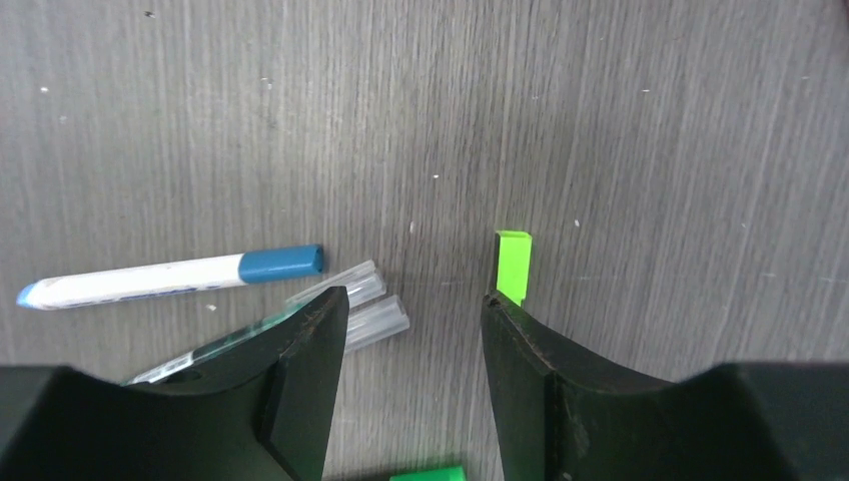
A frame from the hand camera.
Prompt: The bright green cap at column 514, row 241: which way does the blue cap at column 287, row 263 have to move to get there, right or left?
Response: right

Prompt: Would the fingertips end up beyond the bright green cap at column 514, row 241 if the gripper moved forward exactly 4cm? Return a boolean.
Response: true

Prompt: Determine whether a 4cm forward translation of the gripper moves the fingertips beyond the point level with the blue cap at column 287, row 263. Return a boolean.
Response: true

